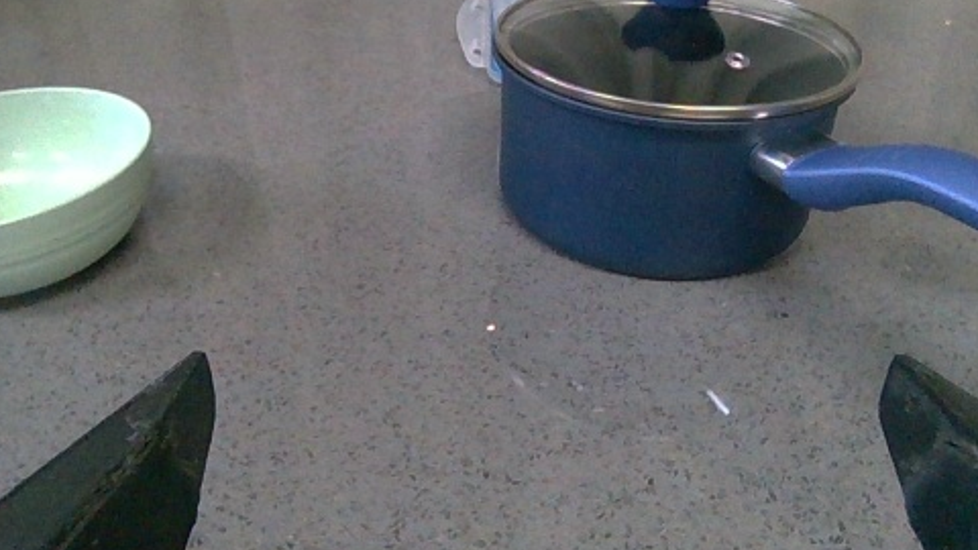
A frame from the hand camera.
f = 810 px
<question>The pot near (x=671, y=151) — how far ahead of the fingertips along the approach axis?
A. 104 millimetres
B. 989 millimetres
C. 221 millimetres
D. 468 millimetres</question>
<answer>C</answer>
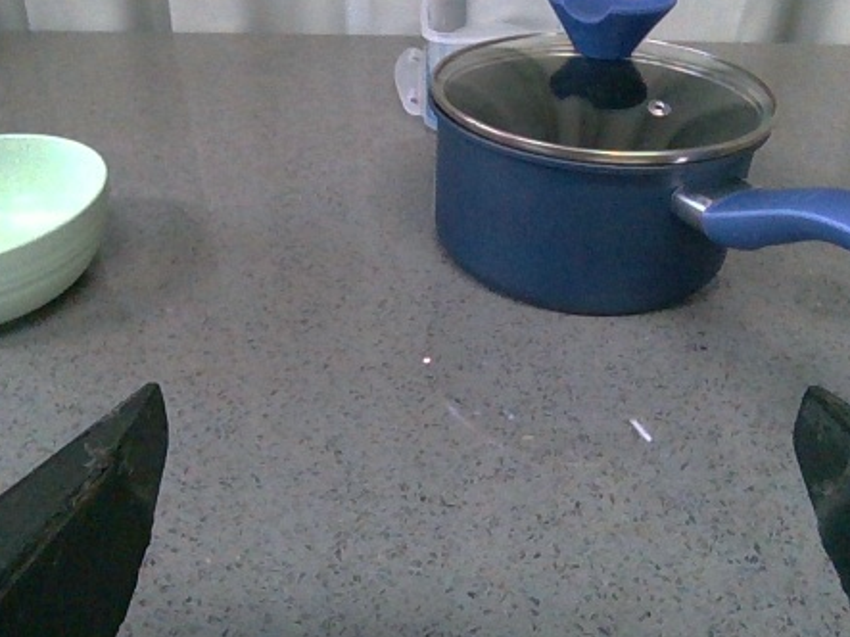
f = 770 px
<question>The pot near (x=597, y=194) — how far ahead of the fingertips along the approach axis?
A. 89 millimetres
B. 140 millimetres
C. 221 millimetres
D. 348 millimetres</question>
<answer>C</answer>
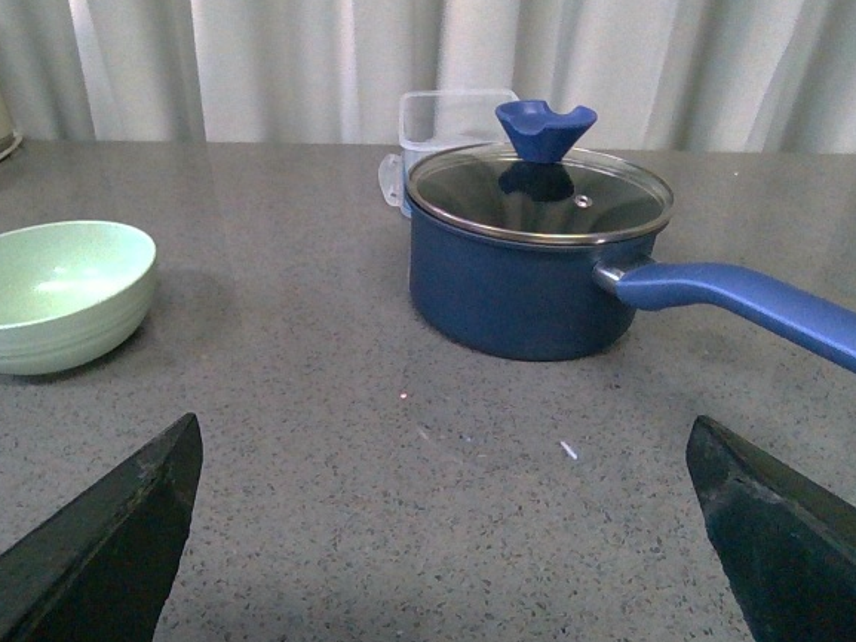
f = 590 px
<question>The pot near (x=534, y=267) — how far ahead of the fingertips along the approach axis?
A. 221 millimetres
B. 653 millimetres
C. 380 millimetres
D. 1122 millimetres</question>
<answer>A</answer>
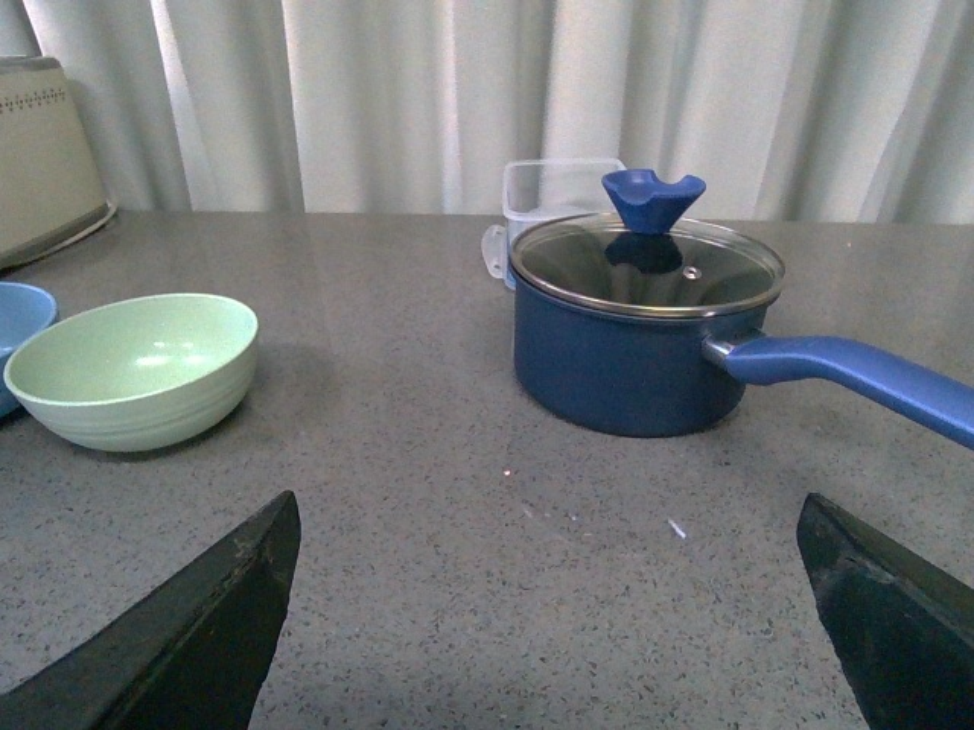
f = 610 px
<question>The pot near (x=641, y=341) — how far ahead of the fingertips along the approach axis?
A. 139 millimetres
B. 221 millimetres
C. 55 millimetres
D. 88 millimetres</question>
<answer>B</answer>
